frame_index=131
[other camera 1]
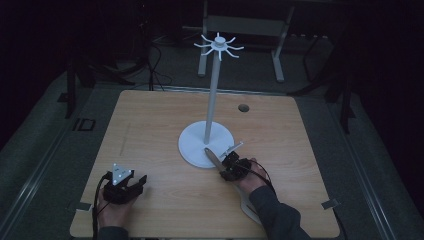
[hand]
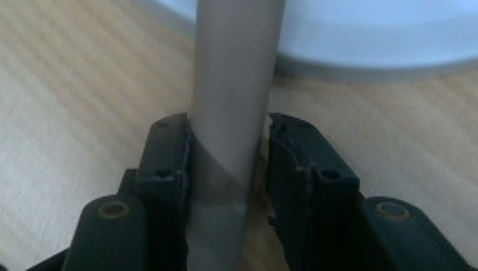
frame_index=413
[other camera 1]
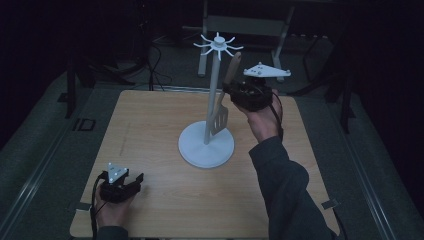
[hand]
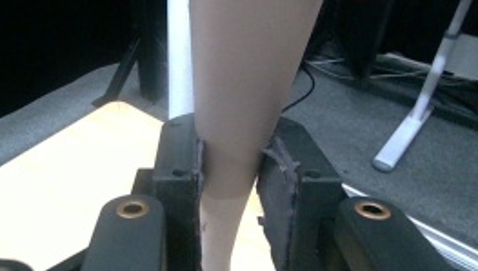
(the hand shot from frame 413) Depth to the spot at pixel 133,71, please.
About 75.3 inches from the camera.

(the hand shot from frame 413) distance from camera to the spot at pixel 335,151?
It's roughly 60.7 inches from the lens.

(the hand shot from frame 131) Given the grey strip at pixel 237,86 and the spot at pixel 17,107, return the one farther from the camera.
My answer is the spot at pixel 17,107.

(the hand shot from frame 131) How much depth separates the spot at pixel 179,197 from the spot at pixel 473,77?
Looks like 2.1 inches.

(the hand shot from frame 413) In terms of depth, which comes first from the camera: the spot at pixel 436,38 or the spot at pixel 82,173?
The spot at pixel 82,173.

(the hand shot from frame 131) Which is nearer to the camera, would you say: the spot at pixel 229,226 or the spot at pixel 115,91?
The spot at pixel 229,226, I think.

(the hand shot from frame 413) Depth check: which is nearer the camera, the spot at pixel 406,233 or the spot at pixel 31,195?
It's the spot at pixel 406,233.

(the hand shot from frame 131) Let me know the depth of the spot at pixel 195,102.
3.2 inches, roughly.

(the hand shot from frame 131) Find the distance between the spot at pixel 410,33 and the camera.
Approximately 4.5 inches.

